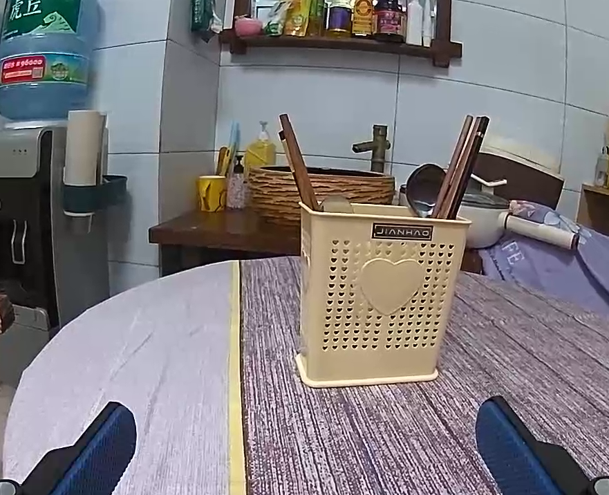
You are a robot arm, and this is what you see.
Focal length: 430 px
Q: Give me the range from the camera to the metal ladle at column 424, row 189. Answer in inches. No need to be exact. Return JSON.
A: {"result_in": 15}
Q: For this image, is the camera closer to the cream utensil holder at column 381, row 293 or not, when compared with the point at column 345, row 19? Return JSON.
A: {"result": true}
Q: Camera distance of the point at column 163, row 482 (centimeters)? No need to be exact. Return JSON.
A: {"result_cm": 23}
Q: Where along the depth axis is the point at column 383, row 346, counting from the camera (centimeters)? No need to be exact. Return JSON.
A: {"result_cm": 36}
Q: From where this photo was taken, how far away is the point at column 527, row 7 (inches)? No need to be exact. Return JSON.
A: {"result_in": 45}
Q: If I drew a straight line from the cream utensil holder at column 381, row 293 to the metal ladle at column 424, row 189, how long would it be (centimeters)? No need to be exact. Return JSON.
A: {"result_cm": 12}
